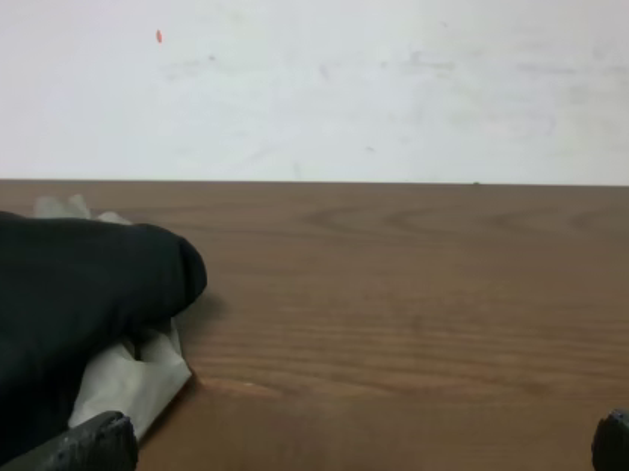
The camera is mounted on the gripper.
From the wrist camera, does the white cloth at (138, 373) show up left or right of the gripper?
Answer: left
How long is a straight line from the fingertips to the garment at (17, 292), in cm?
Answer: ~23.6 cm
After going 20 cm forward, am I still short of the white cloth?
Answer: no
